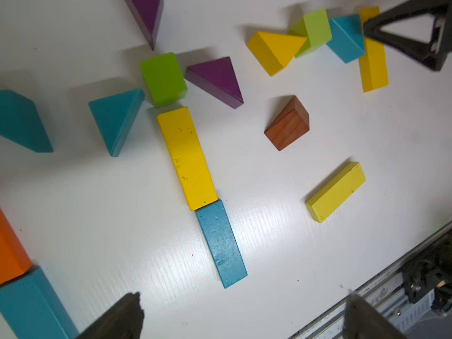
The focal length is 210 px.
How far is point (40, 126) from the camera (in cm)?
16.9
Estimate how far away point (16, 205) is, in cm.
17.5
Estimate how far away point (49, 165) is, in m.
0.180
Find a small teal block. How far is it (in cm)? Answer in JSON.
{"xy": [26, 300], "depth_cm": 17.3}
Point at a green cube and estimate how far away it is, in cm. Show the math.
Pixel: (161, 71)
Edges: (147, 86), (181, 73)
Apparent size = sqrt((181 - 147)^2 + (86 - 73)^2) = 36 px
Actual size: about 3.0 cm
Depth = focal length * actual size / apparent size = 210 * 3.0 / 36 = 17.5 cm
